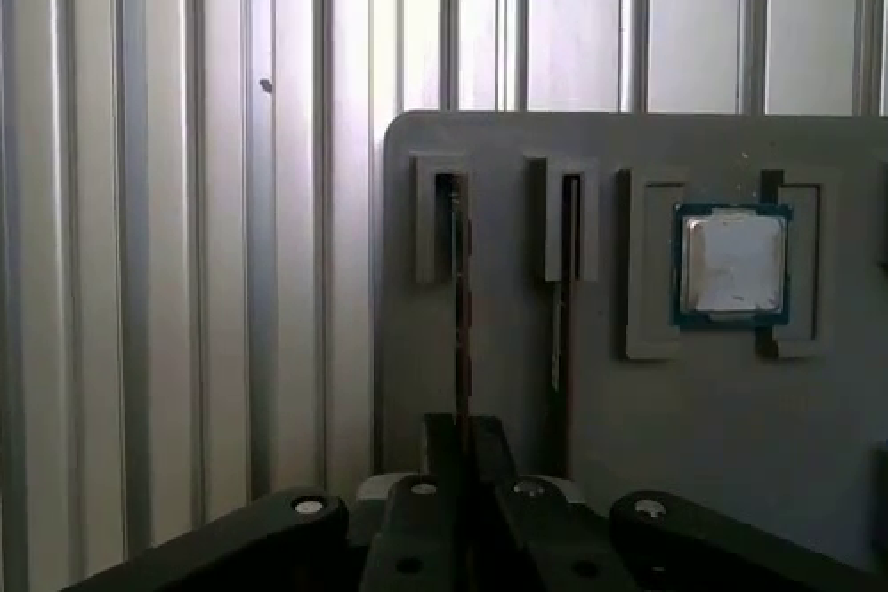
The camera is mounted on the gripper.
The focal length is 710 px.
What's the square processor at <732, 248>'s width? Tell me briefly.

The square processor at <732, 248> is roughly 1.3 inches across.

